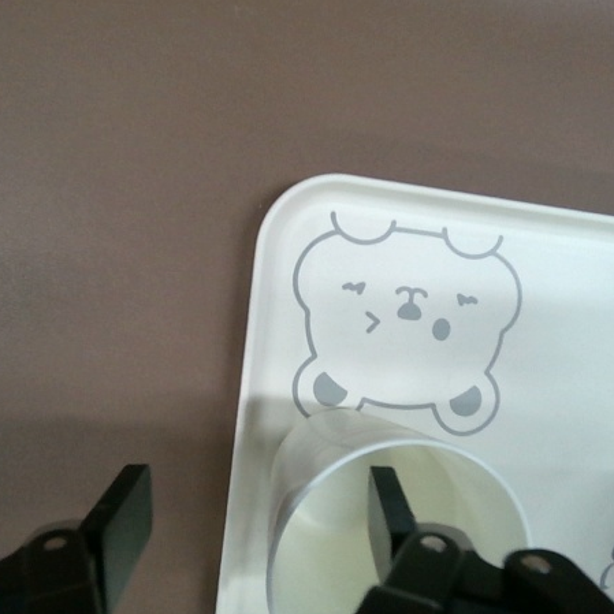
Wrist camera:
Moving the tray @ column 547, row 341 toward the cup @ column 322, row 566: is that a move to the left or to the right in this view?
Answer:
Left.
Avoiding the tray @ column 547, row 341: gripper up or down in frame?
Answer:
Down.
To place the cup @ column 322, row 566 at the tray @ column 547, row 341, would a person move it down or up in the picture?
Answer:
Up.
